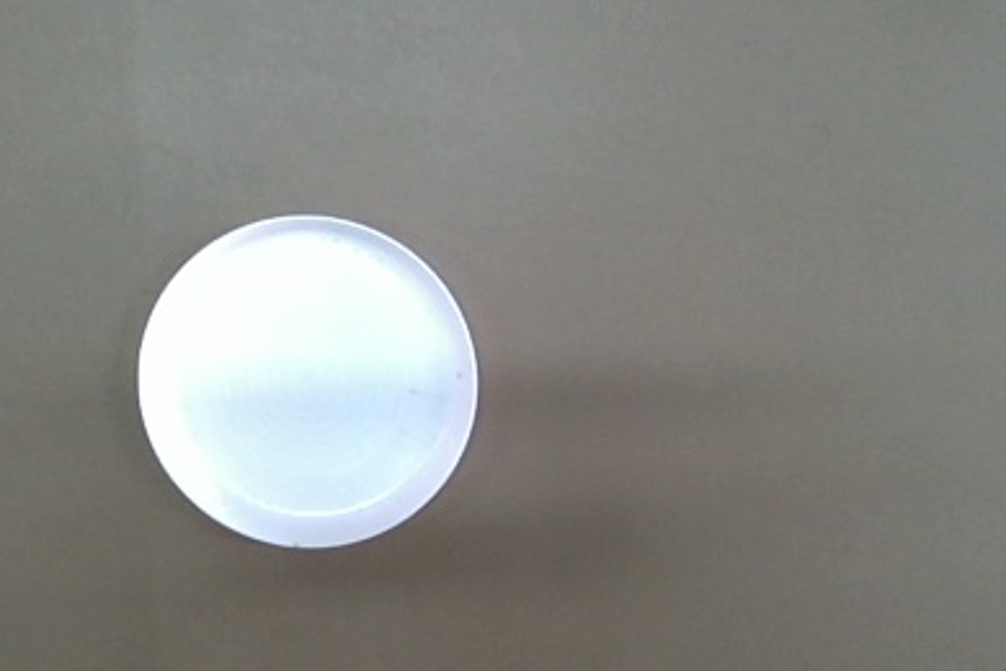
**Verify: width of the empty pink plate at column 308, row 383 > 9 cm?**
yes

